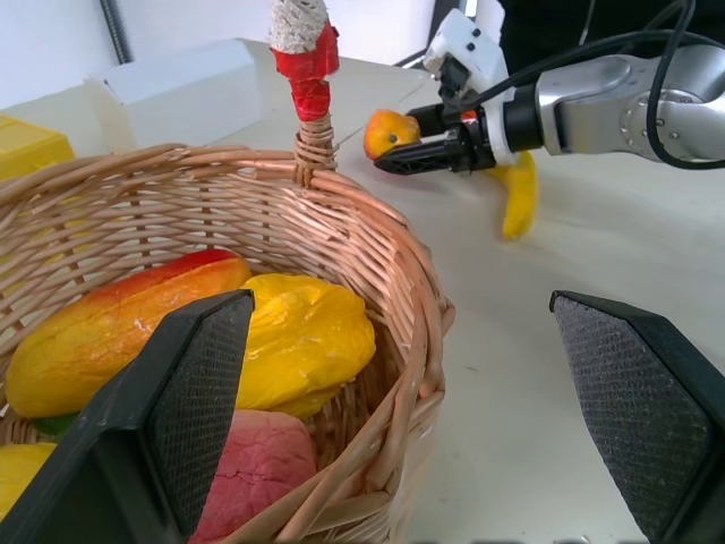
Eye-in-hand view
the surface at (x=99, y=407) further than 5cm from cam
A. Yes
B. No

A

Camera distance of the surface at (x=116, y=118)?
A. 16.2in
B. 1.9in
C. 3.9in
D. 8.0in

A

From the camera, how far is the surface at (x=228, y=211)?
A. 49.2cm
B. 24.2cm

B

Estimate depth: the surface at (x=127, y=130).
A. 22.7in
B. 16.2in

B

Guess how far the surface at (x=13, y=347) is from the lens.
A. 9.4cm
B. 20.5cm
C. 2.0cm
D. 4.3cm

B

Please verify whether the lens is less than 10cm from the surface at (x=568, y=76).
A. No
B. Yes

A

